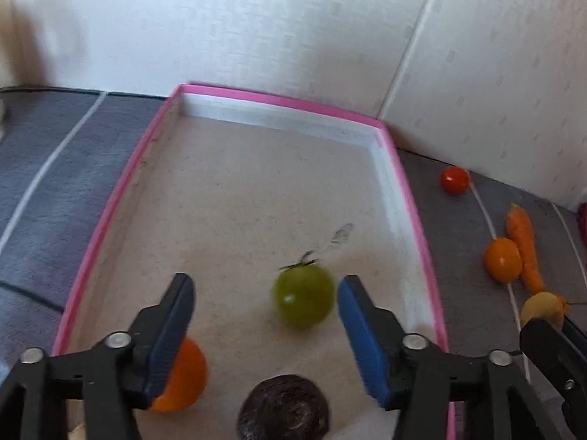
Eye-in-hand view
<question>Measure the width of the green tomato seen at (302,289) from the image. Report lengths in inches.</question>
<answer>Close to 1.2 inches.</answer>
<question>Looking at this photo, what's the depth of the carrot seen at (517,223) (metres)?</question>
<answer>0.223 metres, roughly.</answer>
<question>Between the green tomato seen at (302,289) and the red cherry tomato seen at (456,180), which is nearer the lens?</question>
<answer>The green tomato is closer.</answer>
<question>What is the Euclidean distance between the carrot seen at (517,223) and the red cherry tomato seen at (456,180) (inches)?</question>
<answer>Looks like 3.2 inches.</answer>
